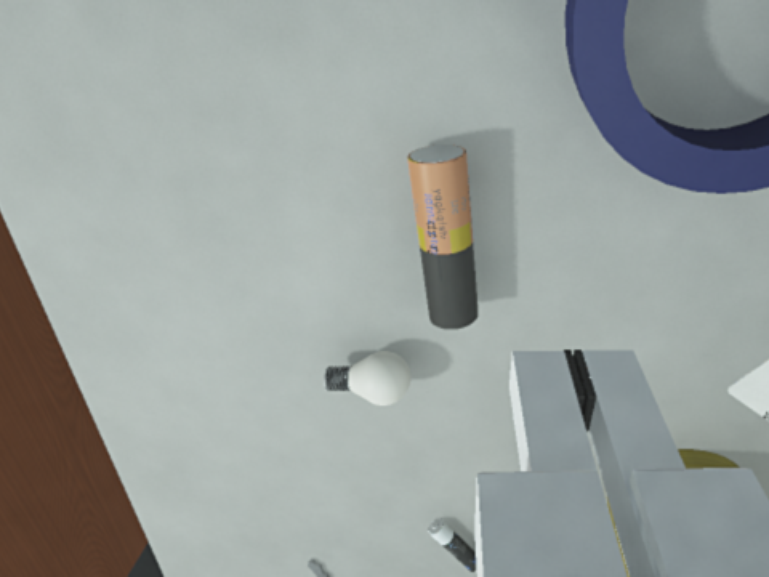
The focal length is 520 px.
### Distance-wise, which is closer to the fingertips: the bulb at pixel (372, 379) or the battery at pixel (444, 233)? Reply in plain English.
Of the battery at pixel (444, 233) and the bulb at pixel (372, 379), the fingertips are closer to the battery.

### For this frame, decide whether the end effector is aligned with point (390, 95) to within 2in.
no

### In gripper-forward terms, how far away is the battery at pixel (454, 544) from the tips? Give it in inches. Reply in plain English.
Only counting the approach direction, the battery at pixel (454, 544) is forward of the fingertip plane by 3in.

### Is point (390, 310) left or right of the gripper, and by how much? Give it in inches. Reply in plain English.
Taken left-right from the claw, point (390, 310) is located 2in to the left.

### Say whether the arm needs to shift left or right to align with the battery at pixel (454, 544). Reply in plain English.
For alignment with the battery at pixel (454, 544), the direction of travel is left.

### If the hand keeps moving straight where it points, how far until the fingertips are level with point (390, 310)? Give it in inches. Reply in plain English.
The forward distance from the fingertips along the gripper's pointing direction to point (390, 310) is 3in.

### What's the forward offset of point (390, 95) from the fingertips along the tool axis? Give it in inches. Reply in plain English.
Along the gripper's pointing direction, point (390, 95) lies ahead of the fingertips by 4in.

